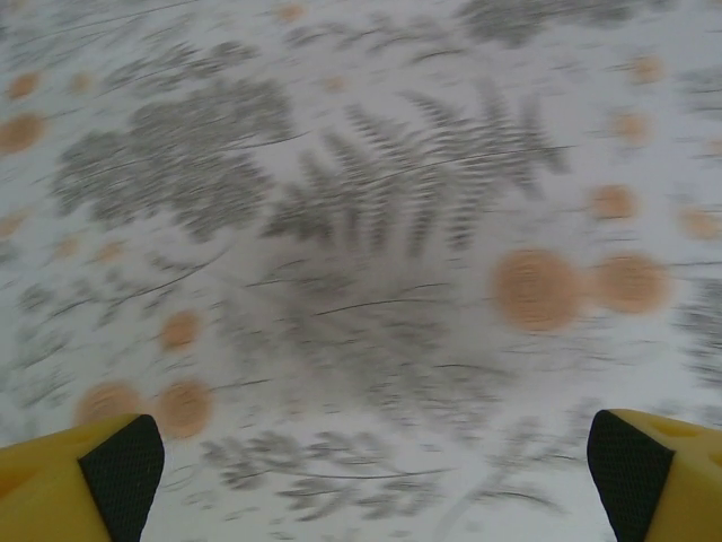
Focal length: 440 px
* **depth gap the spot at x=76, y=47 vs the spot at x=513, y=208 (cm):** 9
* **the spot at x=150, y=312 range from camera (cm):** 23
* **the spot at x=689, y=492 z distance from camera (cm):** 7
